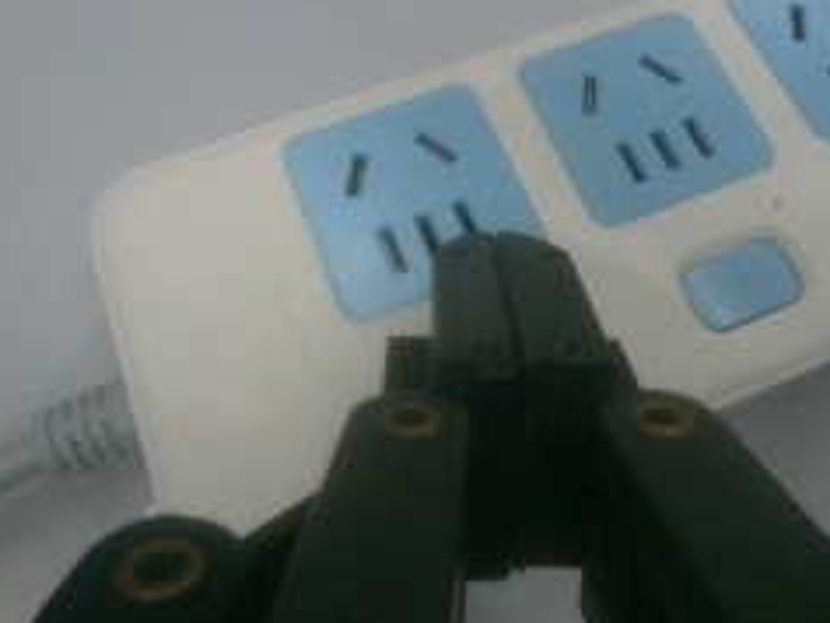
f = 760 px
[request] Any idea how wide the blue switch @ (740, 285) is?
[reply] about 1.1 cm
